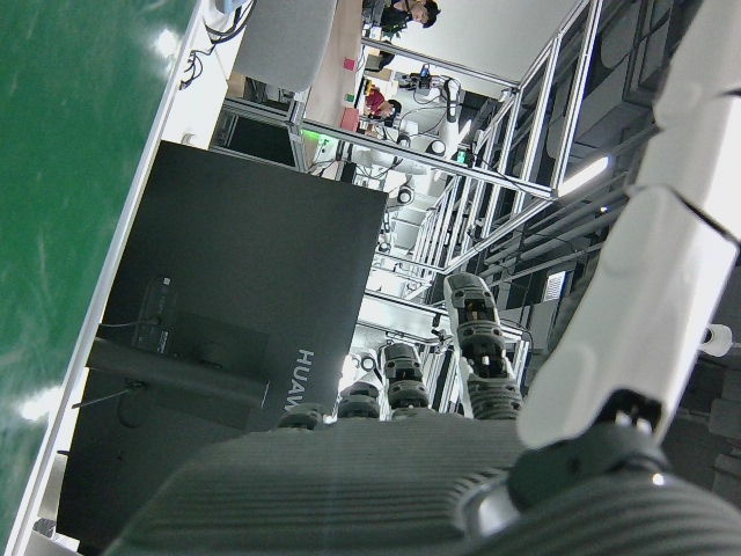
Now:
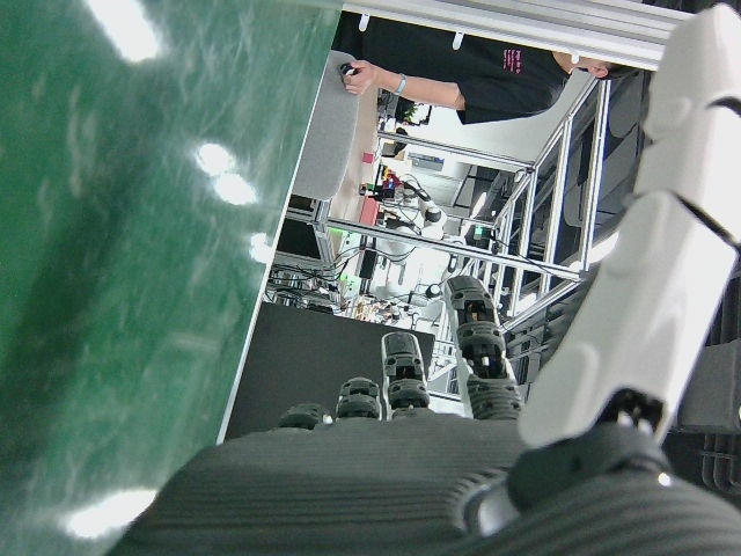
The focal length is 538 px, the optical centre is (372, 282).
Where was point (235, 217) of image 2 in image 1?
out of view
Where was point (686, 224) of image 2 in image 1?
moved
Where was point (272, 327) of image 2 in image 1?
[227, 177]
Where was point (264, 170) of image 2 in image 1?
out of view
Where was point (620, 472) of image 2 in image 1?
on the gripper
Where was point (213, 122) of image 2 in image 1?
out of view
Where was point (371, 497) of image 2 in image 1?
on the gripper
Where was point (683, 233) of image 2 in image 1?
moved
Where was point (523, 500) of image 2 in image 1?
on the gripper
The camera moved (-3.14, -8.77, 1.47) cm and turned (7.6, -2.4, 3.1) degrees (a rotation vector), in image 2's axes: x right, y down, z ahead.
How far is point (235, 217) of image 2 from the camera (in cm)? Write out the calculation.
In image 1: out of view, so can't triangulate
Estimated depth ≈ 20.9 cm
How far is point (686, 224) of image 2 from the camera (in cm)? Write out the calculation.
In image 1: it moved, so can't triangulate
Estimated depth ≈ 7.3 cm
